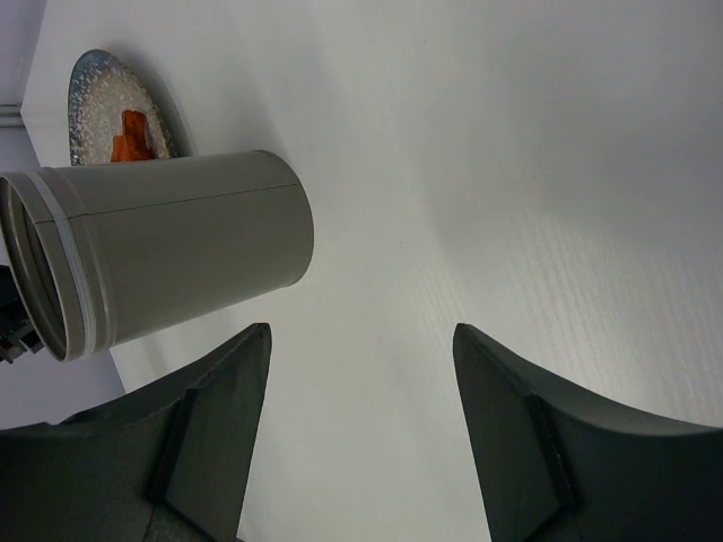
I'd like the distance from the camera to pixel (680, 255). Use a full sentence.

The range from the camera to pixel (680, 255) is 0.17 m.

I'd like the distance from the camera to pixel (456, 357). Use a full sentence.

The range from the camera to pixel (456, 357) is 0.15 m.

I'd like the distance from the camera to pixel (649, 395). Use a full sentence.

The range from the camera to pixel (649, 395) is 0.19 m.

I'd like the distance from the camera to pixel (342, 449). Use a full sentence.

The range from the camera to pixel (342, 449) is 0.35 m.

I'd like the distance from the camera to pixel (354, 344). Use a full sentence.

The range from the camera to pixel (354, 344) is 0.31 m.

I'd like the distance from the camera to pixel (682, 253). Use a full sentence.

The range from the camera to pixel (682, 253) is 0.17 m.

